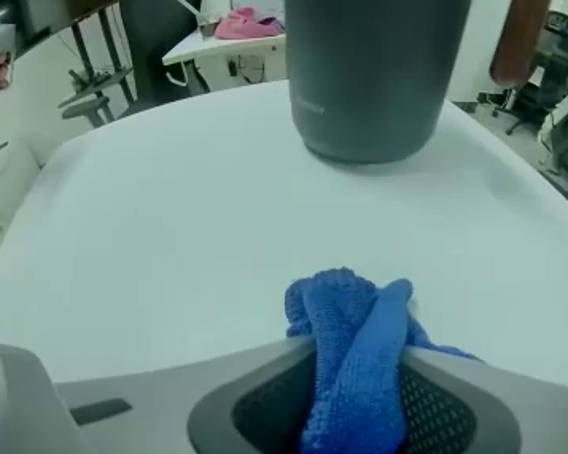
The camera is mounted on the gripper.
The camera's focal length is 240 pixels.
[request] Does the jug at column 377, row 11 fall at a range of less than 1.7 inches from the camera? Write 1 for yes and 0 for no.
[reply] 0
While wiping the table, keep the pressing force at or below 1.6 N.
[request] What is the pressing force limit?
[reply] The pressing force limit is 1.6 N.
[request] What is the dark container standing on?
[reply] A white table.
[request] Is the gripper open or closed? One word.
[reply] Closed
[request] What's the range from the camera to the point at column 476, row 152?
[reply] 7.2 inches
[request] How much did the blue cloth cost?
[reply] Can't tell from the photo.
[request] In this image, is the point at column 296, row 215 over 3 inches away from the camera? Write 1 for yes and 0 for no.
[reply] 1
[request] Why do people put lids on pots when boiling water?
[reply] A lid traps heat, so the water boils faster.
